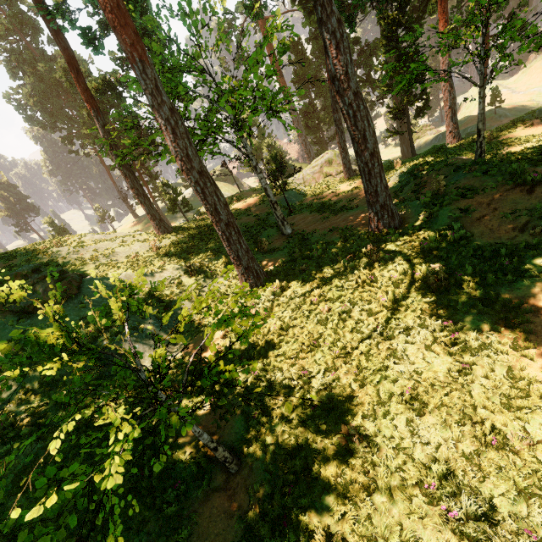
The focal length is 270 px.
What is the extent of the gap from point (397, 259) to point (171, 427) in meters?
9.15

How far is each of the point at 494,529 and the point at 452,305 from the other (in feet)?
15.5

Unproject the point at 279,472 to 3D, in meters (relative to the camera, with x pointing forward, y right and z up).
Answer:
(5.78, 0.17, -4.31)

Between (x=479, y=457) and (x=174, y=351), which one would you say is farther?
(x=174, y=351)

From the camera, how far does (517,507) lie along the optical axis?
4.01 meters

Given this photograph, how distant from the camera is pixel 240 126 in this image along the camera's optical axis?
39.5 feet

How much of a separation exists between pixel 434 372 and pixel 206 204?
29.4 ft

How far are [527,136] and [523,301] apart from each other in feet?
59.9

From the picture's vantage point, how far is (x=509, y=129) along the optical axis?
22031 mm

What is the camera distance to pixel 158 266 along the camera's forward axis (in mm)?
14930

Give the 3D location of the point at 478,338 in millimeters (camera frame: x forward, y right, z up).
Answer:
(6305, 4837, -1566)

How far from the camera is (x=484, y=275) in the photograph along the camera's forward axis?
7574 mm

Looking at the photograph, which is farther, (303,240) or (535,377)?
(303,240)

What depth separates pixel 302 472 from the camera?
18.0 feet

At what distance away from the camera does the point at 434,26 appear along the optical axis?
38.0 feet

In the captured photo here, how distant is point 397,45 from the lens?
2506 centimetres

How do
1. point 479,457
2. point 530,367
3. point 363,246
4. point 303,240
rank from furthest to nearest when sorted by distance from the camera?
point 303,240, point 363,246, point 530,367, point 479,457

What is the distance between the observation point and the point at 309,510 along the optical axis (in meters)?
5.04

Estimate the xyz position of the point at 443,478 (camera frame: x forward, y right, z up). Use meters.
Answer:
(4.51, 2.87, -3.44)

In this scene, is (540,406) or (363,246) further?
(363,246)

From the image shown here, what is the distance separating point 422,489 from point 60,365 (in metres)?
5.83

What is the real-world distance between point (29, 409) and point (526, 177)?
18.6 m

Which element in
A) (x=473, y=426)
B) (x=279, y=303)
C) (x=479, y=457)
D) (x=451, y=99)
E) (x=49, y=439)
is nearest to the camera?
(x=479, y=457)
